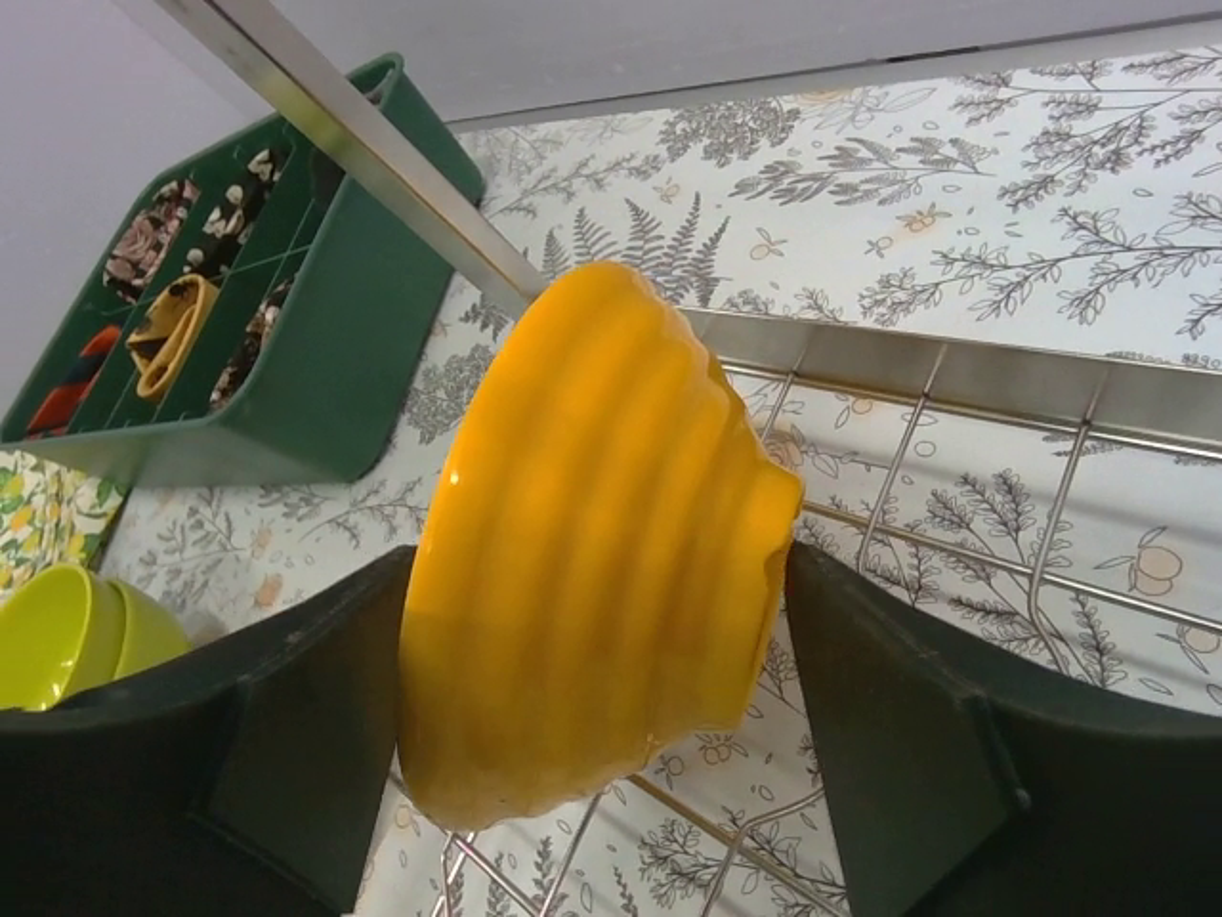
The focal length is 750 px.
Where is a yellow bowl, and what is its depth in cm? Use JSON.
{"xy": [600, 568], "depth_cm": 12.1}
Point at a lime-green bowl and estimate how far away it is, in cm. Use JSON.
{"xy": [155, 639], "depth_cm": 34.6}
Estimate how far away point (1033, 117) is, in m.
0.271
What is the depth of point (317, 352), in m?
0.348
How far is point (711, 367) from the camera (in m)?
0.154
